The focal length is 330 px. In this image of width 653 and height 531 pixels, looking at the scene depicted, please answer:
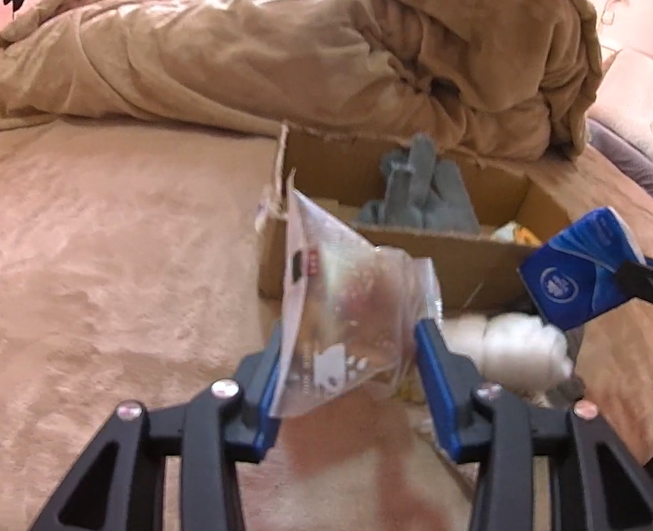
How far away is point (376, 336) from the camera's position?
100 millimetres

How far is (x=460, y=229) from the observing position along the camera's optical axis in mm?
230

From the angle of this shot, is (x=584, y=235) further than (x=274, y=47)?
No

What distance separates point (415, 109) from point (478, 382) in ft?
1.390

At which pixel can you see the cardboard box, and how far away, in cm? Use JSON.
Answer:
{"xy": [474, 270], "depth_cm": 19.1}

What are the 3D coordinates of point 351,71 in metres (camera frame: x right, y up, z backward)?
(0.027, 0.232, -0.350)

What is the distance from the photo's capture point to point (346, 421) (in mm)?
163

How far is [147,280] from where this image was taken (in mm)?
197

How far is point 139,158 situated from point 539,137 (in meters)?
0.641

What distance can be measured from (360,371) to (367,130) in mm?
376

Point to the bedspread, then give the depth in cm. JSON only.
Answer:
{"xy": [86, 275], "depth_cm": 18.9}

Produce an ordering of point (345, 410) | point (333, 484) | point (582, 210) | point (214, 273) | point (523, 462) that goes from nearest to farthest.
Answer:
point (523, 462), point (333, 484), point (345, 410), point (214, 273), point (582, 210)

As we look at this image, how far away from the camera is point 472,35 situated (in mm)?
310

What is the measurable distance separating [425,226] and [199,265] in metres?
0.162

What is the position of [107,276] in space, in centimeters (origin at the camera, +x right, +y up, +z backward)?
(-15.1, -1.0, -19.3)

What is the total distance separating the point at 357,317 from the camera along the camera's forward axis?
0.324 ft

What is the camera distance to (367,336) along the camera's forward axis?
9.9cm

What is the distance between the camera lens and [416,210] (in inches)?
9.30

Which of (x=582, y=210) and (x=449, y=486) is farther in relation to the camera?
(x=582, y=210)
